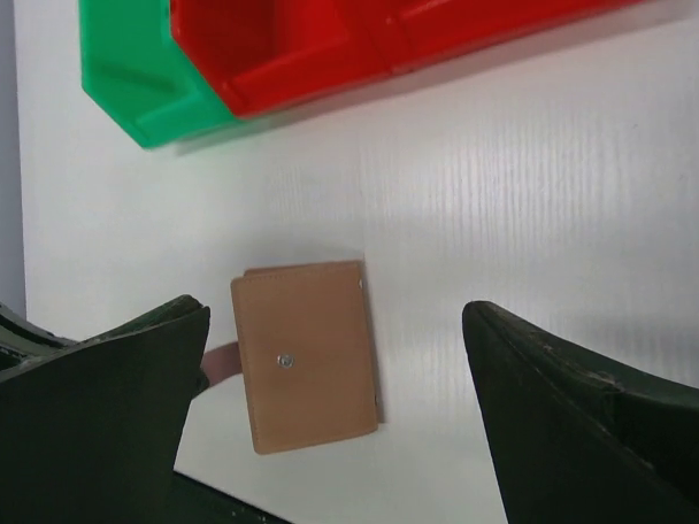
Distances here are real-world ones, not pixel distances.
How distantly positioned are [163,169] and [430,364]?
11.69 inches

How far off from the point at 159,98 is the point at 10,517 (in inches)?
14.50

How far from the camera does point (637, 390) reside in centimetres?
7.6

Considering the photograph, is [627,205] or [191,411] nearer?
[627,205]

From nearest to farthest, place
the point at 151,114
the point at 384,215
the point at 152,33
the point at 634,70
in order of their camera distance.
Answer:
1. the point at 634,70
2. the point at 384,215
3. the point at 151,114
4. the point at 152,33

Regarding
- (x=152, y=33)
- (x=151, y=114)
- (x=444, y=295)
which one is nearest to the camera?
(x=444, y=295)

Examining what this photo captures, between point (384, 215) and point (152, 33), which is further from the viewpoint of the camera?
point (152, 33)

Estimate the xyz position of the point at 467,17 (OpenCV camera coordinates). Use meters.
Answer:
(0.053, -0.110, 0.200)

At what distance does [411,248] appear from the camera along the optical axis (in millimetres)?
262

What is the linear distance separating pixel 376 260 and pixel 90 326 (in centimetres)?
39.1

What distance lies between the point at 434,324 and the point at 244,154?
7.62 inches

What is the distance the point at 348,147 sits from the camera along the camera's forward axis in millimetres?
284

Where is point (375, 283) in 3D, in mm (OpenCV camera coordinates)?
(16, 13, 277)

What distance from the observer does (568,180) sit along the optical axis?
0.212m

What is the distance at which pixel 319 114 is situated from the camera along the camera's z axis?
0.297m

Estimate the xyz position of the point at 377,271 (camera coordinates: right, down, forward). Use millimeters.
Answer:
(17, 6, 276)

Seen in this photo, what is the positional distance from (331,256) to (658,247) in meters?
0.176

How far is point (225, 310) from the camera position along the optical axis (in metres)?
0.361

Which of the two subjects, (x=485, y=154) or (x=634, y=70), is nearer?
(x=634, y=70)

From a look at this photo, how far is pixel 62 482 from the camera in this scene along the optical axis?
0.239 ft

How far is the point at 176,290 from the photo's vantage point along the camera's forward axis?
40.0 cm

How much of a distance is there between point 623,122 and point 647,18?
4.3 centimetres

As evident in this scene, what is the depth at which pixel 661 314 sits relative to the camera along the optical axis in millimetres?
193
